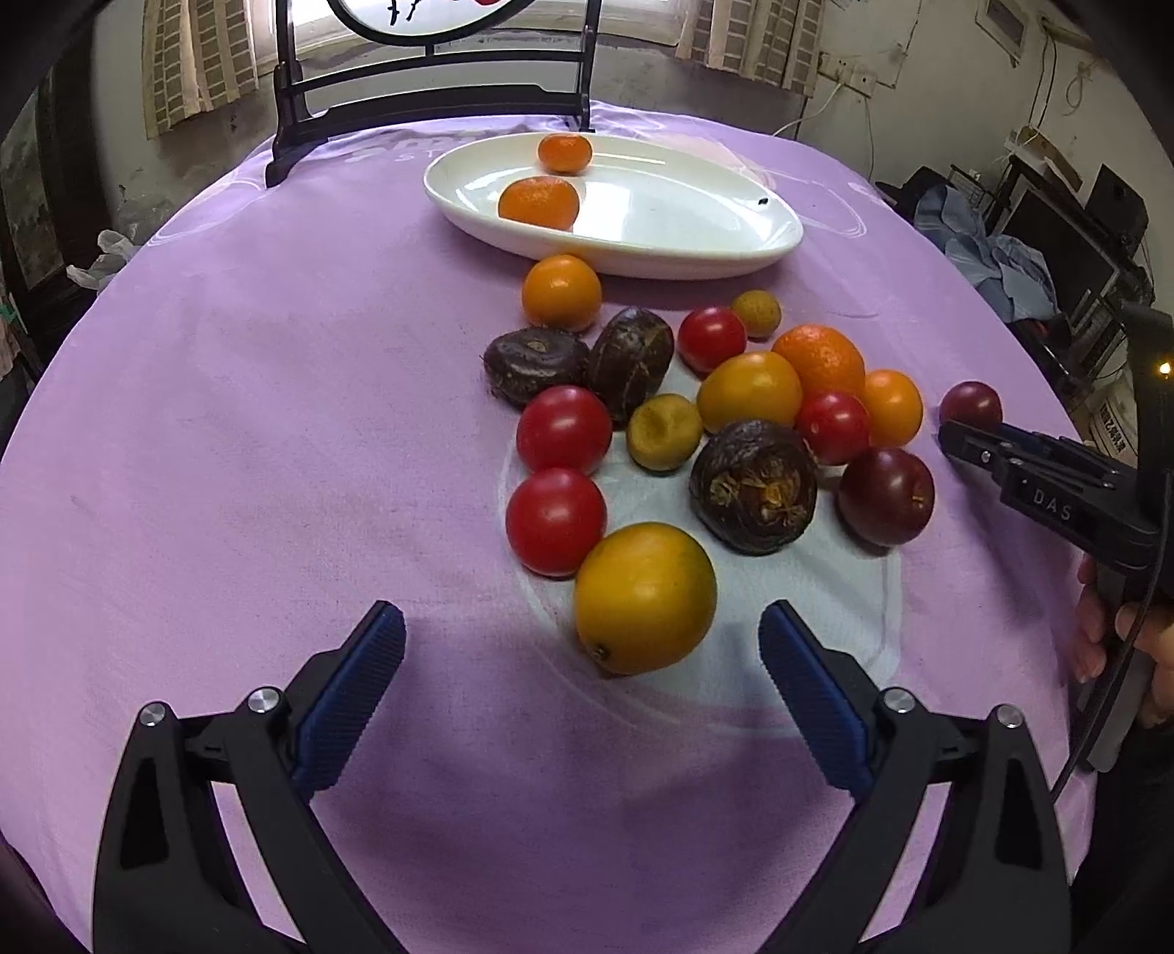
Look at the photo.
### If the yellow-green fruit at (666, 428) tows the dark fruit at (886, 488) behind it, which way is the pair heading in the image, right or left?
left

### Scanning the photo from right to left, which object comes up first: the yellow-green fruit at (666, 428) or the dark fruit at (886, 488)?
the dark fruit

